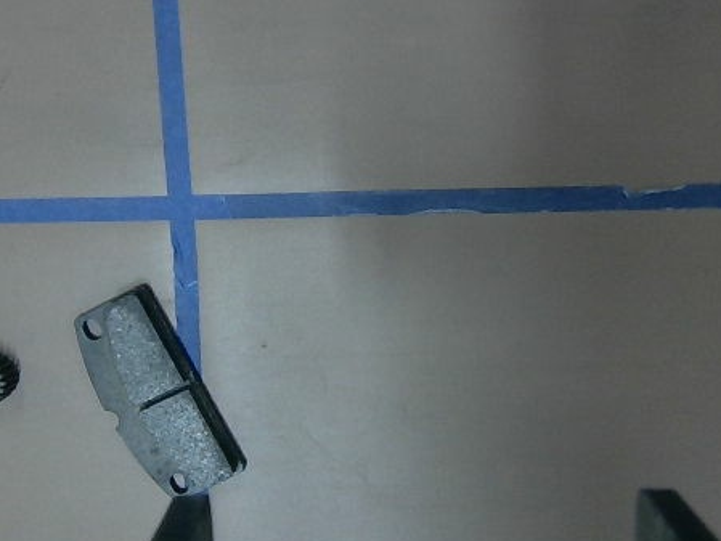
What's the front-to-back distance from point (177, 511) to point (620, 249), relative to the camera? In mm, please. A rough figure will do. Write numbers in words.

One hundred fifty-seven millimetres

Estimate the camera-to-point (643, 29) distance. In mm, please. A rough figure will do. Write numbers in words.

Two hundred eighty-one millimetres

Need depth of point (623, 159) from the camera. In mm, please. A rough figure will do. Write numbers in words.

Two hundred ninety-one millimetres

